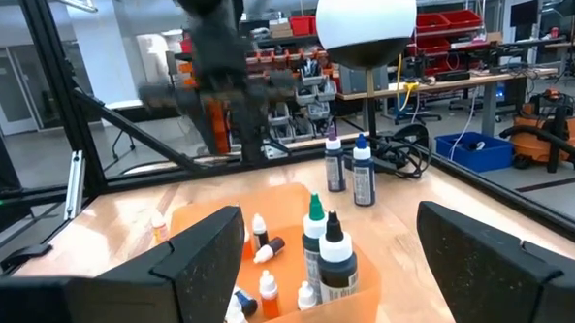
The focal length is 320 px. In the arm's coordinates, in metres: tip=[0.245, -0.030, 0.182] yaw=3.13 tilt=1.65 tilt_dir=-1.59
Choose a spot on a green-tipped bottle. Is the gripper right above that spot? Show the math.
Green-tipped bottle: at (314, 220)
Where the gripper would land: below the image
Gap right in the image ≈ -0.010 m
Gap up in the image ≈ 0.149 m
Image right, in the arm's axes = (cos(yaw), sin(yaw)) = (cos(3.13), sin(3.13)) = (-1.000, 0.012)
Image up, in the arm's axes = (-sin(yaw), cos(yaw)) = (-0.012, -1.000)
Move = gap right × image right + gap up × image up = -0.010 × (-1.000, 0.012) + 0.149 × (-0.012, -1.000) = (0.008, -0.149) m
Target = tip + move = (0.245, -0.030) + (0.008, -0.149) = (0.253, -0.179) m
Distance to move = √(0.008² + (-0.149)²) = 0.149 m
Lined up (within 0.02 m)? 0.149 ≥ 0.02, so no
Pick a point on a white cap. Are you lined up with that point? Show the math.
White cap: at (267, 279)
Where the gripper would land: below the image
Gap right in the image ≈ -0.062 m
Gap up in the image ≈ 0.155 m
Image right, in the arm's axes = (cos(yaw), sin(yaw)) = (cos(3.13), sin(3.13)) = (-1.000, 0.012)
Image up, in the arm's axes = (-sin(yaw), cos(yaw)) = (-0.012, -1.000)
Move = gap right × image right + gap up × image up = -0.062 × (-1.000, 0.012) + 0.155 × (-0.012, -1.000) = (0.060, -0.156) m
Target = tip + move = (0.245, -0.030) + (0.060, -0.156) = (0.305, -0.186) m
Distance to move = √(0.060² + (-0.156)²) = 0.167 m
Lined up (within 0.02 m)? 0.167 ≥ 0.02, so no
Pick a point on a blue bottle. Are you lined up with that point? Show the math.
Blue bottle: at (364, 177)
Where the gripper would land: below the image
Gap right in the image ≈ 0.072 m
Gap up in the image ≈ 0.371 m
Image right, in the arm's axes = (cos(yaw), sin(yaw)) = (cos(3.13), sin(3.13)) = (-1.000, 0.012)
Image up, in the arm's axes = (-sin(yaw), cos(yaw)) = (-0.012, -1.000)
Move = gap right × image right + gap up × image up = 0.072 × (-1.000, 0.012) + 0.371 × (-0.012, -1.000) = (-0.076, -0.370) m
Target = tip + move = (0.245, -0.030) + (-0.076, -0.370) = (0.169, -0.400) m
Distance to move = √((-0.076)² + (-0.370)²) = 0.378 m
Lined up (within 0.02 m)? 0.378 ≥ 0.02, so no
